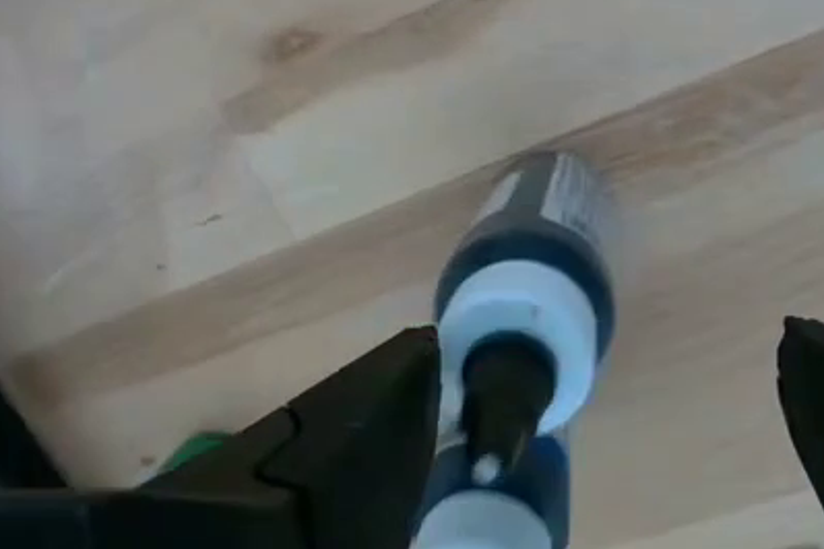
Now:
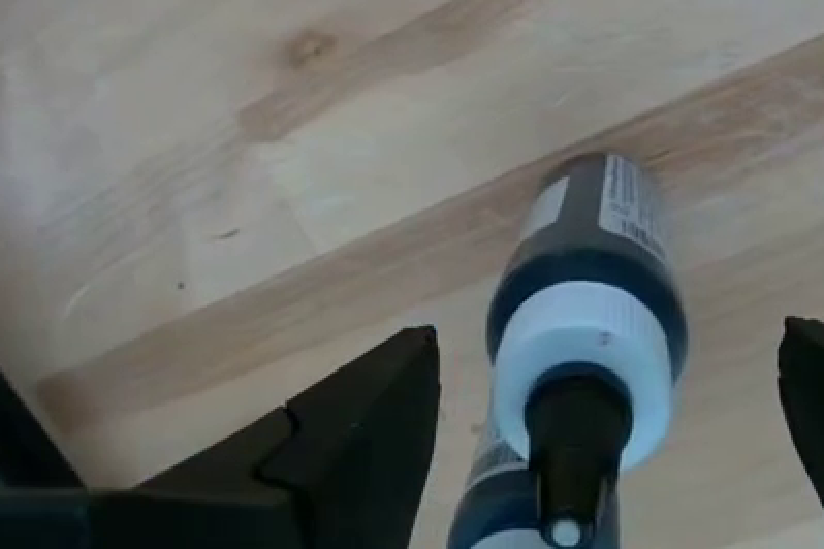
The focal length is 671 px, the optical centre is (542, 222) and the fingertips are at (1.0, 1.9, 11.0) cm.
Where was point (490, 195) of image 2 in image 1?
[460, 189]
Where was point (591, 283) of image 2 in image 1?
[528, 263]
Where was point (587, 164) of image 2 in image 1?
[539, 160]
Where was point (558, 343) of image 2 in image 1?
[494, 313]
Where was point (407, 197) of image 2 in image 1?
[383, 189]
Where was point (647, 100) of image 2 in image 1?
[609, 105]
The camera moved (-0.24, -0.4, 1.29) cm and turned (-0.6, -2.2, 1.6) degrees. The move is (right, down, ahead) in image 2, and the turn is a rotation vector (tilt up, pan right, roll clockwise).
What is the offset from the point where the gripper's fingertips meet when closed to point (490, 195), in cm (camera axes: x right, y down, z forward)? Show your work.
In image 1: (460, 189)
Lens distortion: small
Corrected for the turn = (460, 189) rotated by (0.6, 2.2, -1.6) degrees = (485, 184)
Shift in y = 184 - 195 = -11 px
Pixels from centre = 184 - 222 = -38 px
Depth = (focal length × move down - pixels from centre × move ahead) / shift = (671 × (-0.4) - (-38) × 1.29) / (-11) = (-268.4 - (-49.02)) / (-11) = -219.38 / (-11) = 19.9 cm
Right of the camera = (x - centre x) × depth / focal length = (490 - 542) × 19.9 / 671 = -1.5 cm
Down from the camera = (y - centre y) × depth / focal length = (195 - 222) × 19.9 / 671 = -0.8 cm
From the fingertips = (right, down, depth) - fingertips = (-1.5, -0.8, 19.9) - (1.0, 1.9, 11.0) = (-2.5, -2.7, 8.9) cm
Would the fingertips close on that exact spot? no
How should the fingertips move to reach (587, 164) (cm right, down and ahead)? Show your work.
In image 1: (539, 160)
Lens distortion: small, but the shift is too small to rely on once the turn is undone
Depth by eye ≈ 19.0 cm
Right of the camera = (x - centre x) × depth / focal length = (587 - 542) × 19.0 / 671 = 1.3 cm
Down from the camera = (y - centre y) × depth / focal length = (164 - 222) × 19.0 / 671 = -1.6 cm
From the fingertips = (right, down, depth) - fingertips = (1.3, -1.6, 19.0) - (1.0, 1.9, 11.0) = (0.3, -3.5, 8.0) cm
Would the fingertips close on that exact spot? no
